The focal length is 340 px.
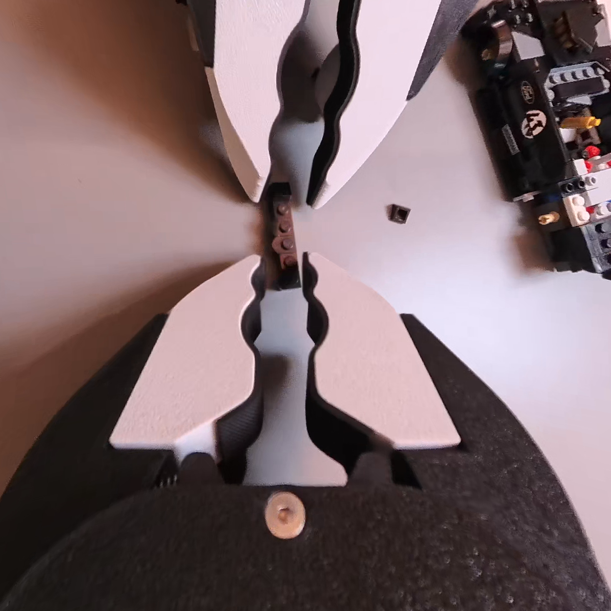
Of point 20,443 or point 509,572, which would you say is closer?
point 509,572

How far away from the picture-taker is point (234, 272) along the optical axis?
11.2 centimetres

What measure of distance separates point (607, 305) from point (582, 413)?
0.214ft

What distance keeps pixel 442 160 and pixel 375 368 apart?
0.15 meters

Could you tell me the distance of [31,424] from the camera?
12.9 cm

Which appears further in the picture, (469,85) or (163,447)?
(469,85)

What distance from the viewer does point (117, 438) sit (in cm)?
6.4

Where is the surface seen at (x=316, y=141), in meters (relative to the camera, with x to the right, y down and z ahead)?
(0.005, -0.084, 0.165)

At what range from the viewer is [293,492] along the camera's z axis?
5.5cm

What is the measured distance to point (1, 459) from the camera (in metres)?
0.13

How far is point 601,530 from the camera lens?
7.85 inches

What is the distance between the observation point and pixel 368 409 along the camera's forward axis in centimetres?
7.2

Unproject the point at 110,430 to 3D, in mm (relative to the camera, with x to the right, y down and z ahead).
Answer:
(-38, 24, 65)

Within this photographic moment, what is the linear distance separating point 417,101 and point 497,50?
4.3 centimetres

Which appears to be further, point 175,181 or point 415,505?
point 175,181

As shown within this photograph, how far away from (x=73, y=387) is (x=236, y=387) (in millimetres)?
99

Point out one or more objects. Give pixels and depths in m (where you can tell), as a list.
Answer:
- partly built black Lego car (577, 148)
- plate (281, 226): 0.151 m

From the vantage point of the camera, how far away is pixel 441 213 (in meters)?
0.18
